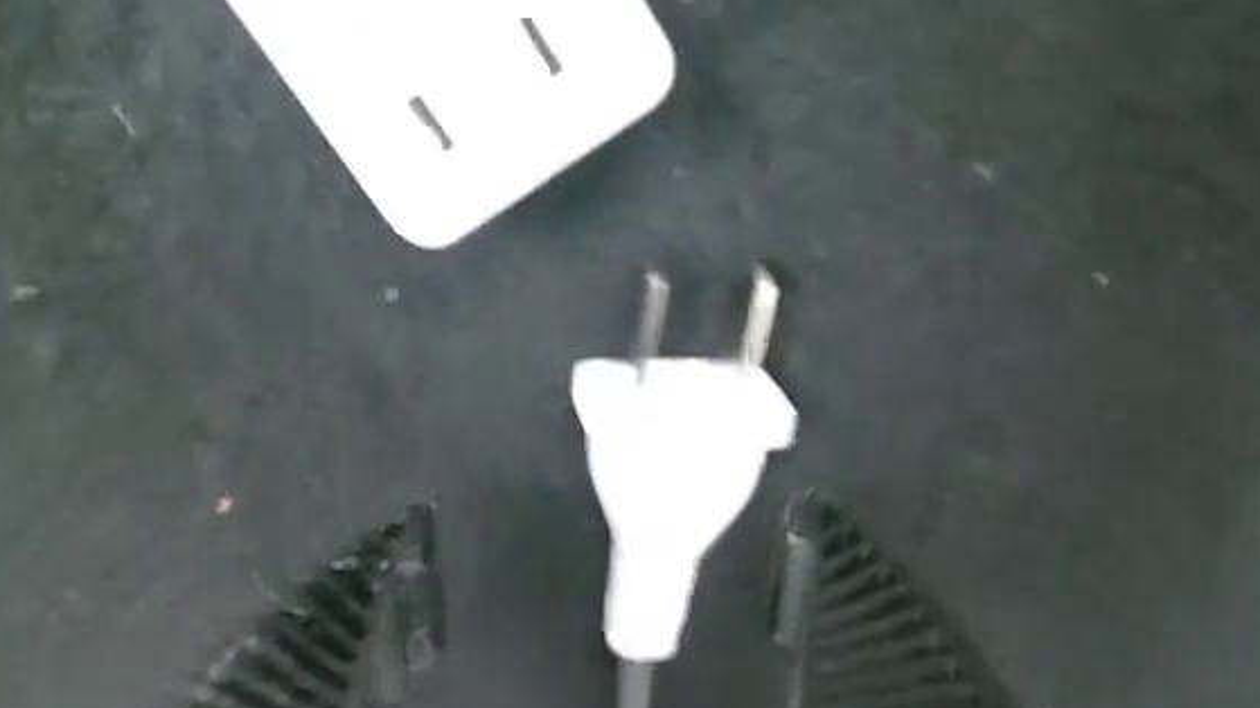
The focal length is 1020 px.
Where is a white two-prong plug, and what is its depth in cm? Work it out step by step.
Position in the image: (681, 431)
Endpoints: (590, 476), (778, 450)
Span in pixels = √((778 − 590)² + (476 − 450)²) = 190 px
True span ≈ 2.4 cm
Distance = focal length × true span ÷ span in pixels = 1020 × 2.4 ÷ 190 = 12.9 cm
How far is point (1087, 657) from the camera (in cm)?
14.8
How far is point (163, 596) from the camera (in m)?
0.14
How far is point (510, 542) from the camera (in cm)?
13.5
